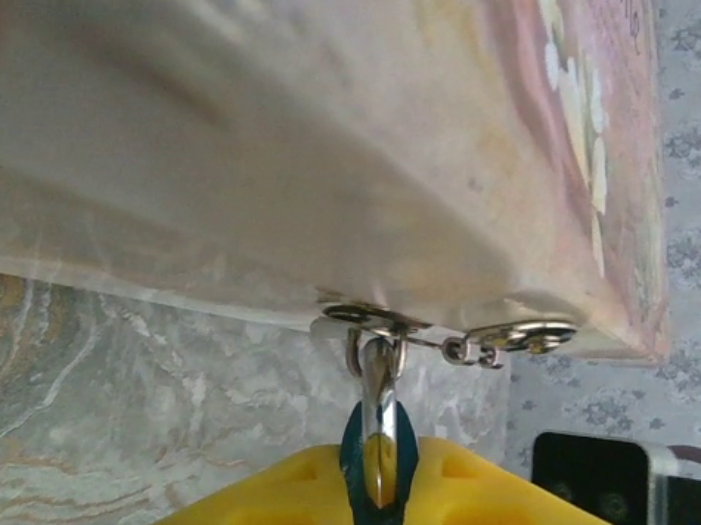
Of the two, the small blue padlock at 375,454 and the spot at pixel 666,211, which one is farther back?
Answer:
the spot at pixel 666,211
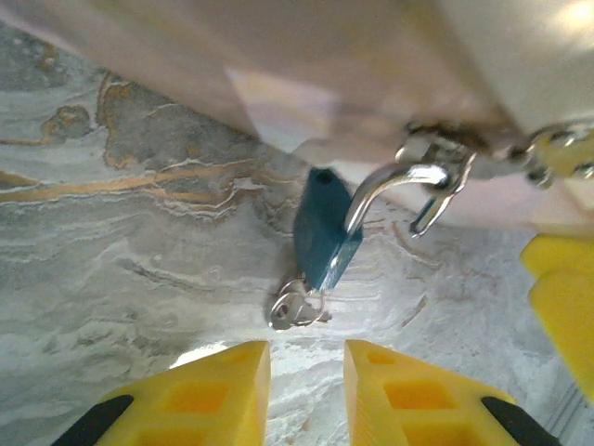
Of the two, the small blue padlock at 323,236 and the key at 293,306, which one is farther back?
Answer:
the key
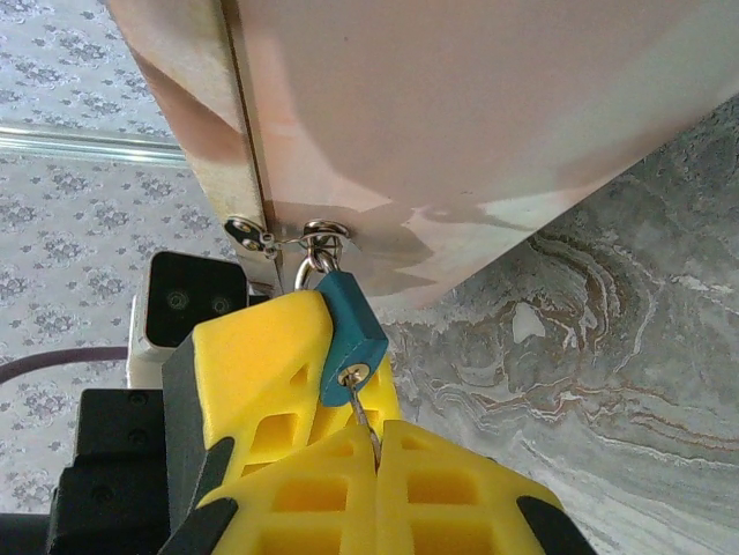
Of the two, the teal padlock at 346,330 and the spot at pixel 487,452, which one is farther back?
Answer:
the spot at pixel 487,452
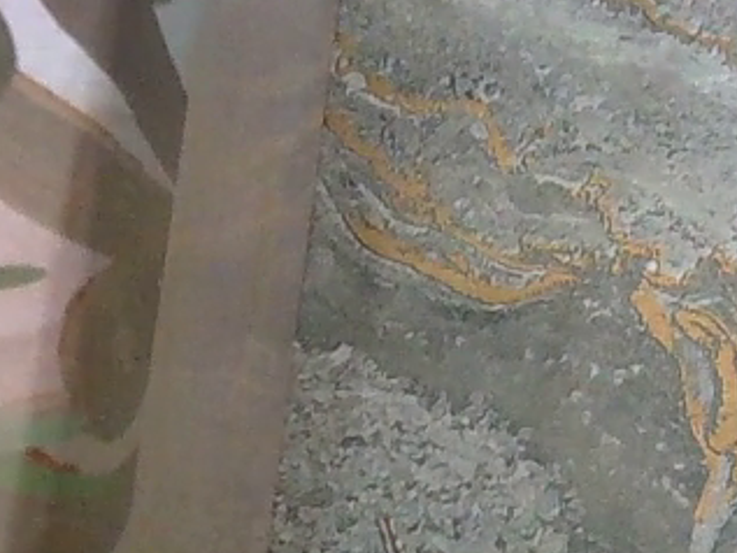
Of the two, the table at 735,231 and the spot at pixel 142,131, which one is farther back?
Answer:
the table at 735,231
